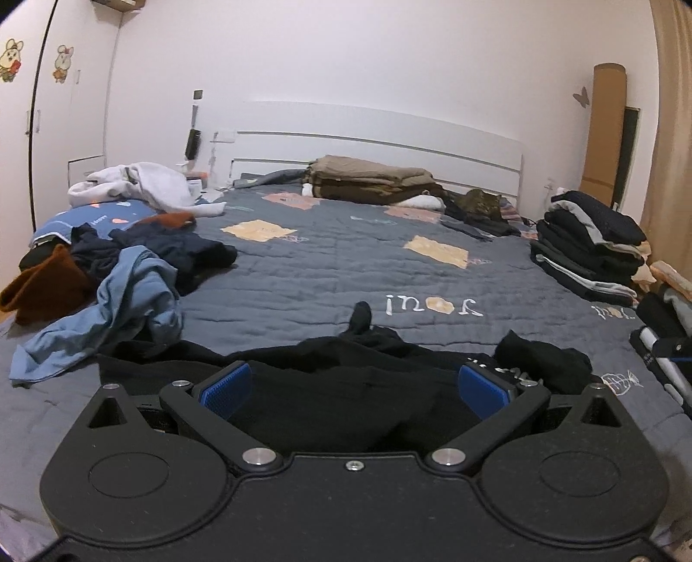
what is distance between the spot at (435, 151) and the white slatted headboard at (381, 143)
Give it in feet.
Answer:
1.0 feet
Where along the depth axis is the white slatted headboard at (381, 143), counting from the camera? Give it in feet.
Answer:
5.6 feet
Please estimate how far the spot at (277, 480) lies from the spot at (358, 155). Give it in feet.
Answer:
6.0 feet
am i right that the spot at (332, 330) is further from camera than the spot at (478, 183)
(Y/N)
Answer:
N
